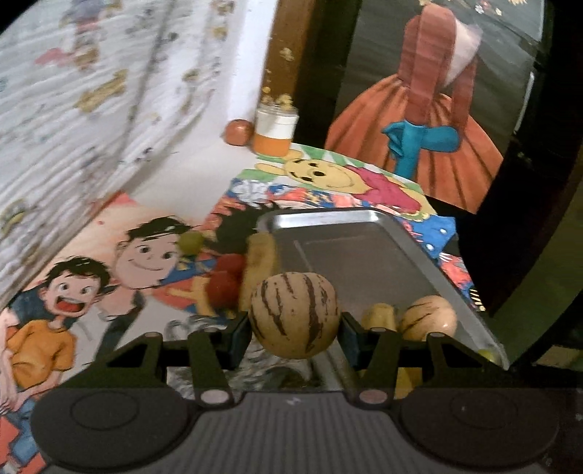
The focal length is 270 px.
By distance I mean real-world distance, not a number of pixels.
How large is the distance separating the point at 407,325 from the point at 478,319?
0.368 feet

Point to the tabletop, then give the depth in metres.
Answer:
(153, 255), 0.255 metres

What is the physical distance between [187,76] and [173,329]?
13.26 inches

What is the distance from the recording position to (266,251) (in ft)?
0.79

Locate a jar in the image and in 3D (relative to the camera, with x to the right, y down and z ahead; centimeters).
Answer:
[276, 133], at (-3.5, -23.7, 49.7)

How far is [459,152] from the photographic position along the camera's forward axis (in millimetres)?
711

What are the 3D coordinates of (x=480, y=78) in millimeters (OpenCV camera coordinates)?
(575, -537, 545)

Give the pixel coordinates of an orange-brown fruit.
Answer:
(238, 133)

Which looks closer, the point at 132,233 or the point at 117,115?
the point at 117,115

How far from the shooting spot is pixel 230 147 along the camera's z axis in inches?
21.28

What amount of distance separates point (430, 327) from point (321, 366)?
0.322 feet

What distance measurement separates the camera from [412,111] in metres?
0.68

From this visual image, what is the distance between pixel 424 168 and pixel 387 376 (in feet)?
2.85

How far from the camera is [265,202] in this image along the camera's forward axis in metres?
0.39

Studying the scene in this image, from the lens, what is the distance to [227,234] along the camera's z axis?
30.7cm

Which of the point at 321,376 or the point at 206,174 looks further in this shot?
the point at 206,174

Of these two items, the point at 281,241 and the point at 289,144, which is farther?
the point at 289,144

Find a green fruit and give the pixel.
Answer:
(191,241)

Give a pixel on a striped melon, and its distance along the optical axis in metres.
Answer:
(294, 313), 0.126 metres

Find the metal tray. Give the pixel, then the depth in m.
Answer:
(368, 234), 0.360 m

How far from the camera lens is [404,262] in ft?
1.07

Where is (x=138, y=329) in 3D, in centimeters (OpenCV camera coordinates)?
(-12.4, 6.1, 18.3)

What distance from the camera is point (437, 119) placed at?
0.67m
